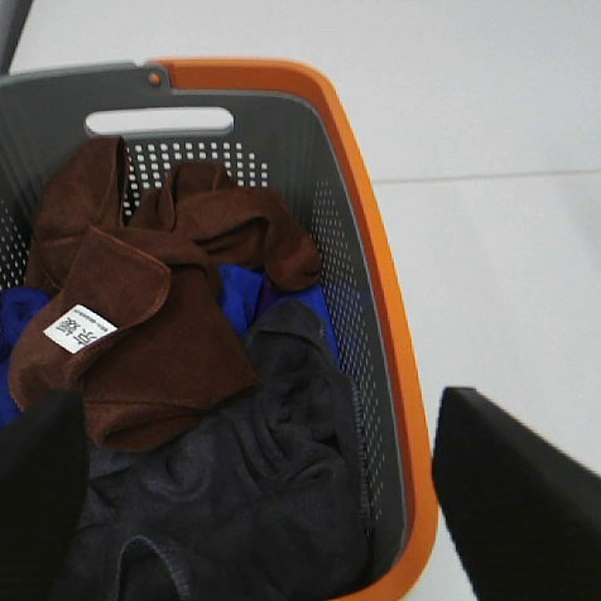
<question>Where in the image do you see a blue cloth, and how far from the camera (in inches)?</question>
<answer>(x=8, y=323), 16.9 inches</answer>
<question>Locate any towel and estimate the distance from the camera (inches).</question>
<answer>(x=148, y=336), 14.7 inches</answer>
<question>Locate the grey basket with one point.</question>
<answer>(x=23, y=147)</answer>
